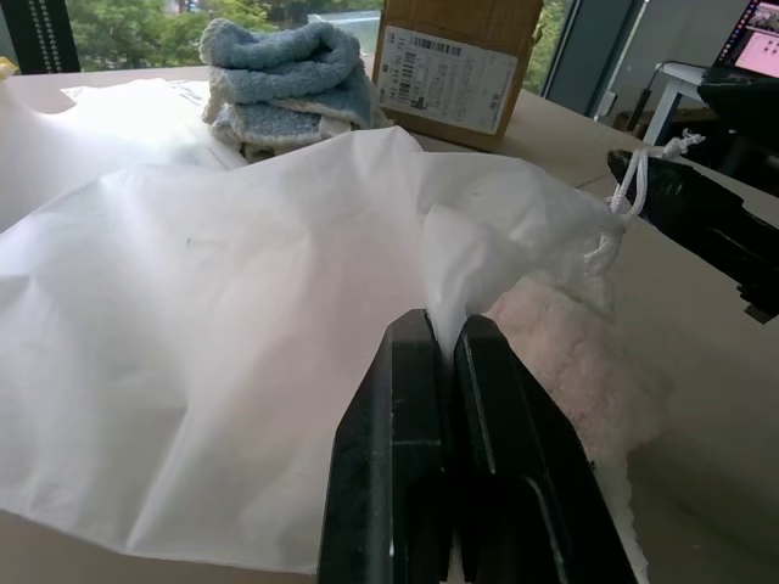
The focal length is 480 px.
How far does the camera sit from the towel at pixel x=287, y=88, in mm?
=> That's 343 millimetres.
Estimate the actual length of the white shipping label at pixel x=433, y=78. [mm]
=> About 121 millimetres.
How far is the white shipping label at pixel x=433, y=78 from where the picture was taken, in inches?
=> Roughly 17.6 inches.
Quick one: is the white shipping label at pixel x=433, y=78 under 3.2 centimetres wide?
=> Nope
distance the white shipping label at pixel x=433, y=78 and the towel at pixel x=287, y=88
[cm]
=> Best guess: 16.3 centimetres.
